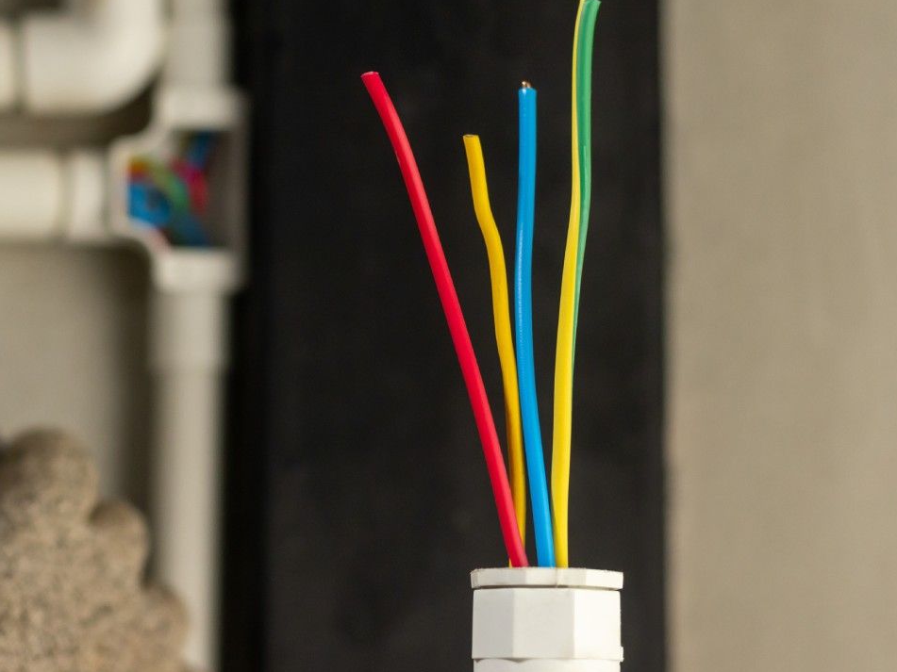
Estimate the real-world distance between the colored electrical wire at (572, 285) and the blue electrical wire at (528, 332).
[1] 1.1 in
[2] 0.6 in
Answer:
2
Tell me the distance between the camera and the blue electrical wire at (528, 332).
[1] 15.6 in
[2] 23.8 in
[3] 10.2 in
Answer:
1
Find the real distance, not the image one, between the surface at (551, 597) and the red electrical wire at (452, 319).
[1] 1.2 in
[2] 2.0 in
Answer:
2
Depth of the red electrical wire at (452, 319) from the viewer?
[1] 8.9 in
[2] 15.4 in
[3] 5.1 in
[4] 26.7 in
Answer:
2
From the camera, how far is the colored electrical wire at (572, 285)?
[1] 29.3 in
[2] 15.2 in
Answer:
2
